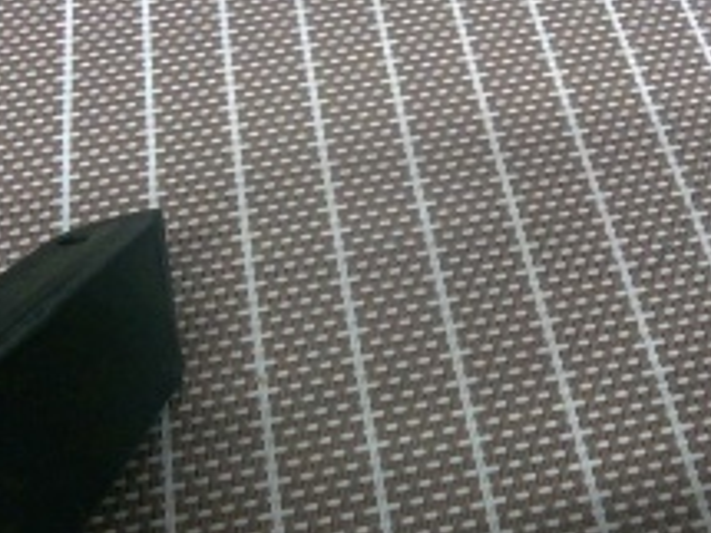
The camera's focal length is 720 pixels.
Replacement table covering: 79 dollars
Input: What depth would a depth sensor at the camera report for the woven mat seen at <504, 230> (cm)? Leave out the unit.
Output: 10.1
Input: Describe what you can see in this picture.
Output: A brown and pale woven surface fills most of the view, with thin light lines running across it from top to bottom. A dark, angular object reaches in from the lower left. Nothing else is clearly visible.
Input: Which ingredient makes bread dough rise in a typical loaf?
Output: Yeast
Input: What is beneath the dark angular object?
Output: A woven surface with light lines is beneath it.
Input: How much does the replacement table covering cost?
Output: The replacement table covering costs 79 dollars.
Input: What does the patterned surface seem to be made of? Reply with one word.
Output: Fabric
